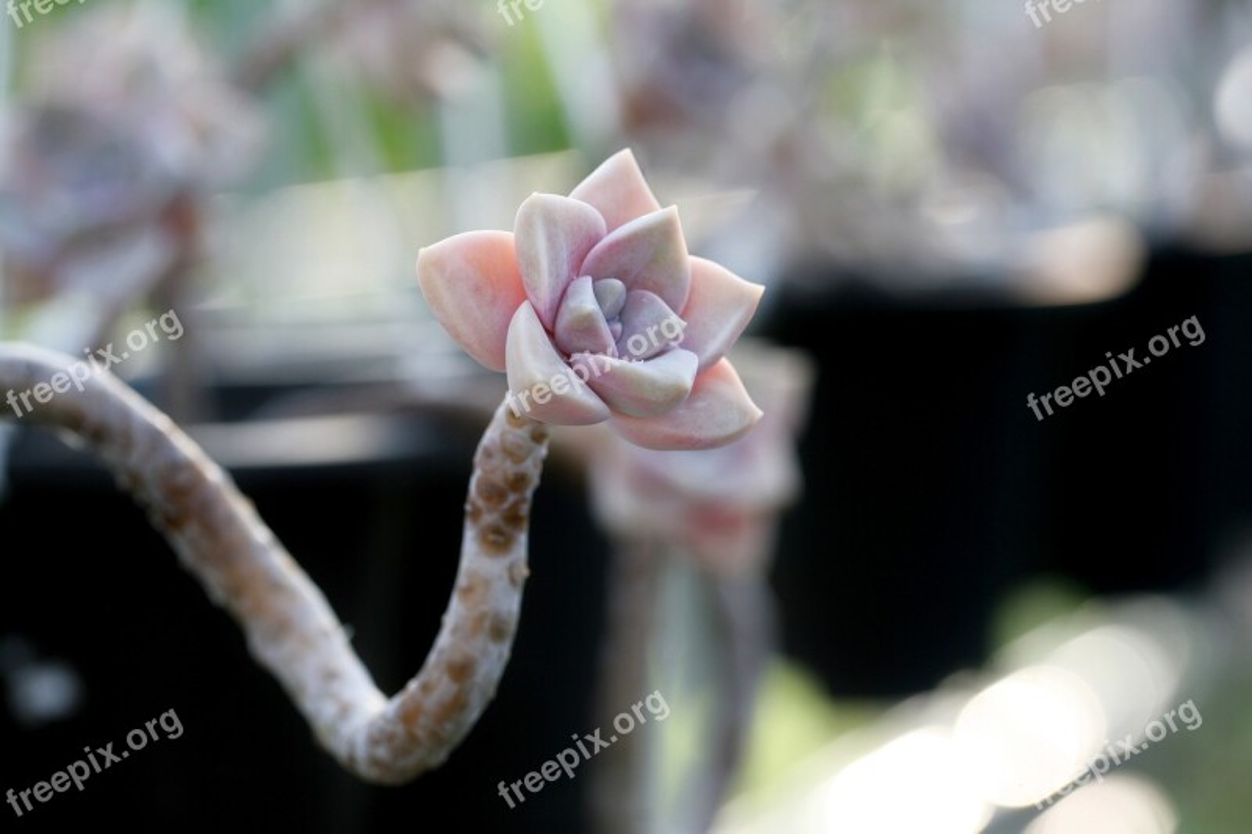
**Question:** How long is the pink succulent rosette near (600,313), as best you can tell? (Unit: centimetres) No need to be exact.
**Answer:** 5

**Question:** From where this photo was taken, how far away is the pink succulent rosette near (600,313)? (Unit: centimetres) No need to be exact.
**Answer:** 29

